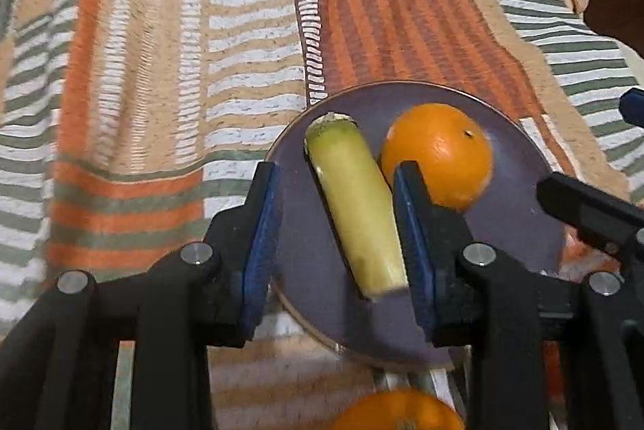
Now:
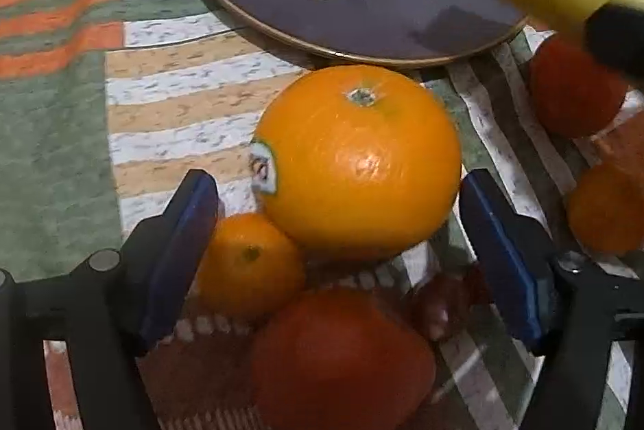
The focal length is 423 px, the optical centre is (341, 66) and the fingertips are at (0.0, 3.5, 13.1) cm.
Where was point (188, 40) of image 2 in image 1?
[269, 338]
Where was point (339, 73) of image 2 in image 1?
[391, 399]
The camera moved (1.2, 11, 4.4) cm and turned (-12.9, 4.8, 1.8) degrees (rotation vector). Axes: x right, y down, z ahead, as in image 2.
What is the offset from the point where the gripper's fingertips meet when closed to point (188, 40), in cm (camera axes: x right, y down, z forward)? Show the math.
In image 1: (269, 338)
Lens distortion: too large to triangulate
Depth by eye: about 16.5 cm
Right of the camera: about -6.2 cm
Down from the camera: about -1.1 cm
From the fingertips = (right, down, depth) - fingertips = (-6.2, -1.1, 16.5) - (0.0, 3.5, 13.1) = (-6.2, -4.6, 3.4) cm
Would the fingertips close on that exact spot? no
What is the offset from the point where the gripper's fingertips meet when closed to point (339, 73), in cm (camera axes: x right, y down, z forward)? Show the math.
In image 1: (391, 399)
Lens distortion: too large to triangulate
Depth by eye: about 12.4 cm
Right of the camera = (x - centre x) * depth / focal length = (339 - 341) * 12.4 / 423 = -0.1 cm
Down from the camera = (y - centre y) * depth / focal length = (73 - 66) * 12.4 / 423 = 0.2 cm
From the fingertips = (right, down, depth) - fingertips = (-0.1, 0.2, 12.4) - (0.0, 3.5, 13.1) = (-0.1, -3.3, -0.7) cm
Would the fingertips close on that exact spot? no
